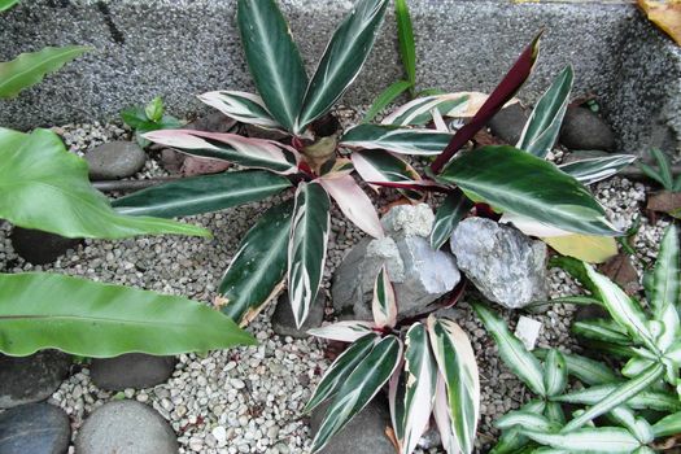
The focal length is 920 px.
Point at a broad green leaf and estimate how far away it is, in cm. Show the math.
Position in the image: (528, 188)
Edge pixels: (453, 160), (619, 232)
Size in the image = √((619 - 453)² + (232 - 160)²) = 181 px
Physical size ≈ 23.0 cm
Distance from the camera = focal length × physical size / size in the image = 920 × 23.0 / 181 = 116.9 cm
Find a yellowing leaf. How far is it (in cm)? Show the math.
Position in the image: (584, 247)
Edge pixels: (544, 241), (616, 250)
Size in the image = √((616 - 544)² + (250 - 241)²) = 73 px
Physical size ≈ 10.9 cm
Distance from the camera = focal length × physical size / size in the image = 920 × 10.9 / 73 = 137.4 cm
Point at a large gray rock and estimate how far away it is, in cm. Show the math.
Position in the image: (501, 261)
Edge pixels: (457, 227), (545, 296)
Size in the image = √((545 - 457)² + (296 - 227)²) = 112 px
Physical size ≈ 14.9 cm
Distance from the camera = focal length × physical size / size in the image = 920 × 14.9 / 112 = 122.4 cm
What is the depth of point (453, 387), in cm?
117.7
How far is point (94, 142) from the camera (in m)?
1.514
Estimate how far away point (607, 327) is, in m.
1.247
